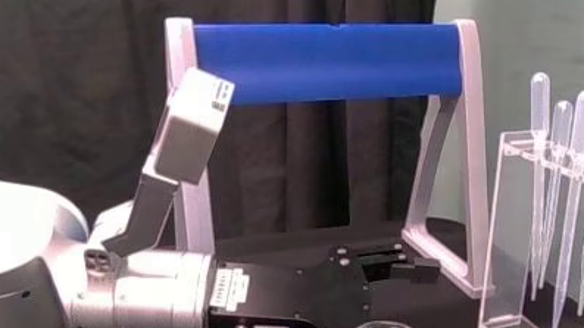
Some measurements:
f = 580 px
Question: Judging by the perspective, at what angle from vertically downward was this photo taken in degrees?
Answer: 74°

